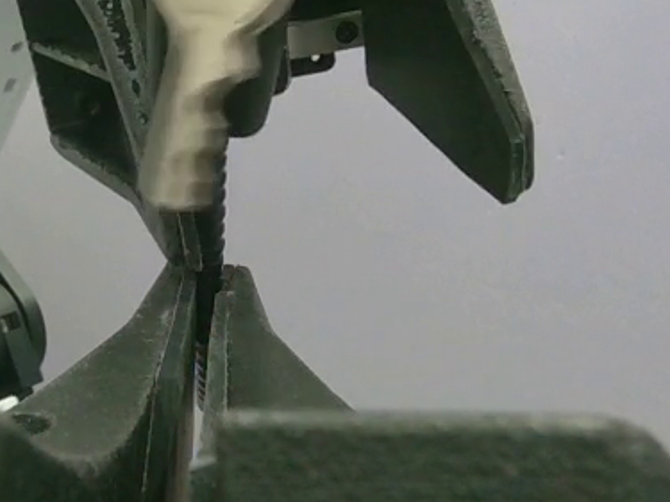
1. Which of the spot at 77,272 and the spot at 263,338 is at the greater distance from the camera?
The spot at 77,272, by depth.
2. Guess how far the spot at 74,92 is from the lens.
Estimated at 7 inches.
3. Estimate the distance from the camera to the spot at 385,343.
26 inches from the camera.
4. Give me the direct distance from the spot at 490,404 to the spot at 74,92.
My estimate is 22 inches.
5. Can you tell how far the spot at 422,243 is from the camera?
26 inches.
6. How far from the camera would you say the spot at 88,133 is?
It's roughly 7 inches from the lens.
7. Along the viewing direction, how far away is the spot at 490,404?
Around 27 inches.
